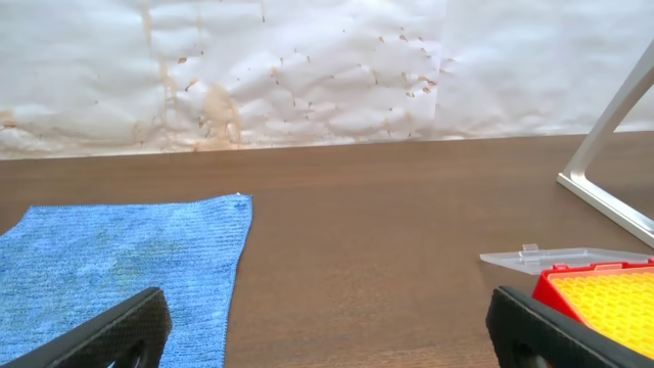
jaw tip to the cloth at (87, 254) distance	376 mm
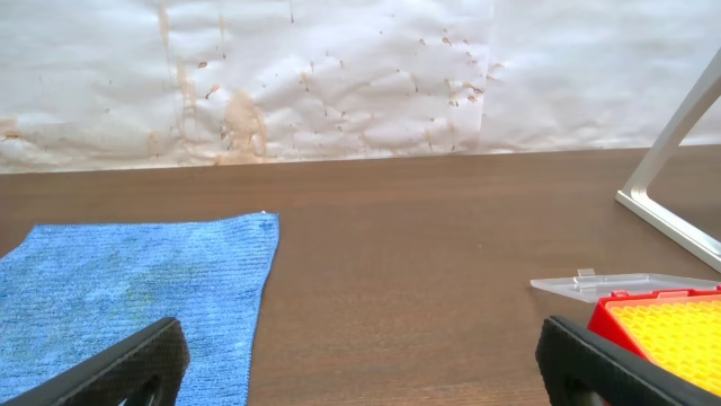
jaw tip to the cloth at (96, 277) distance	377 mm
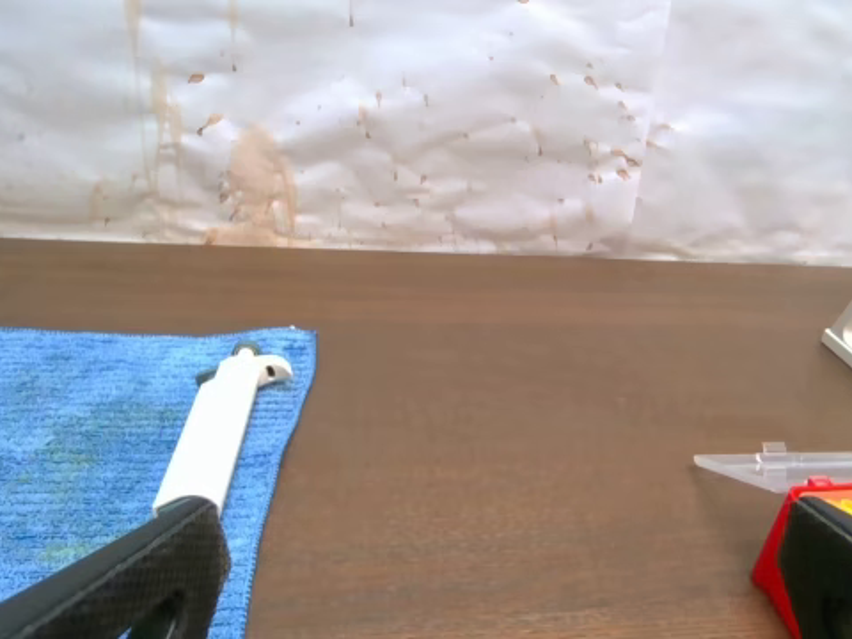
jaw tip to the cloth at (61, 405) distance	370 mm
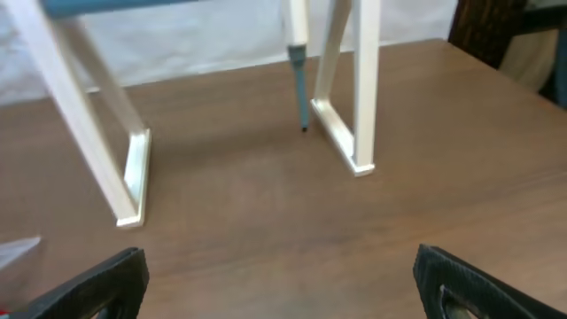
jaw tip to the white leg at (46, 42) distance	258 mm
